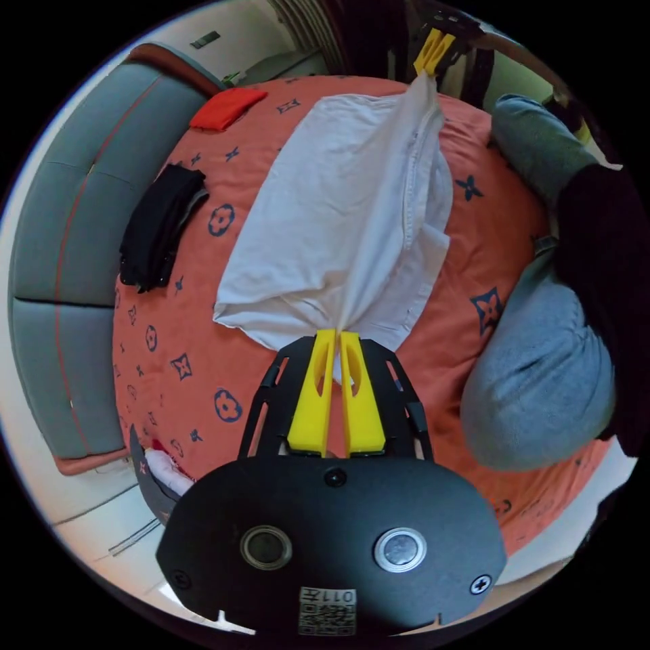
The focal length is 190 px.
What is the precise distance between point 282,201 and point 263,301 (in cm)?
18.5

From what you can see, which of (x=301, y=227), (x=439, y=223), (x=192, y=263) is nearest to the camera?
(x=439, y=223)

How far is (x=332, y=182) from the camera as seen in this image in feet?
0.87

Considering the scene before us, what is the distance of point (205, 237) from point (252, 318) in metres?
0.24

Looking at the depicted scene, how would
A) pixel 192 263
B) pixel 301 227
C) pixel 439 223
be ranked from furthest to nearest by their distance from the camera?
pixel 192 263, pixel 301 227, pixel 439 223

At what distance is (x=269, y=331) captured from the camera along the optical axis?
0.30 m

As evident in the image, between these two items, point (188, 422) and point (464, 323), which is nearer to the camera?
point (464, 323)

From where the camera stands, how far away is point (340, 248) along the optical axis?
273 mm

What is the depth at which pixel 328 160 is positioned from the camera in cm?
26.3

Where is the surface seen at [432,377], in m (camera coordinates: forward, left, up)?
(0.258, -0.159, -0.070)

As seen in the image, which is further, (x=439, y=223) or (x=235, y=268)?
(x=235, y=268)

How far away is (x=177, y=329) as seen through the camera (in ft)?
1.26

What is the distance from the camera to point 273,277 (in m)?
0.30

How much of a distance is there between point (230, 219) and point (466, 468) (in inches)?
26.69

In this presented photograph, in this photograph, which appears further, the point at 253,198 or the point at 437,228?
the point at 253,198

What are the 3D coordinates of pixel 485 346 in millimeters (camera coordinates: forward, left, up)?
(240, -250, -24)

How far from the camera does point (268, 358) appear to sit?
32.0 centimetres

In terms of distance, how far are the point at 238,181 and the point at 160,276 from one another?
305 millimetres

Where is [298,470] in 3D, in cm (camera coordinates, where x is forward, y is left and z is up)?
(4.8, 0.9, -4.2)

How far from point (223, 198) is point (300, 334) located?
361 millimetres

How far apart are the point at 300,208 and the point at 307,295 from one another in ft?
0.50

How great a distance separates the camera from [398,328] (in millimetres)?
266

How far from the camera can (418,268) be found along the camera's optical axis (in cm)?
24.5
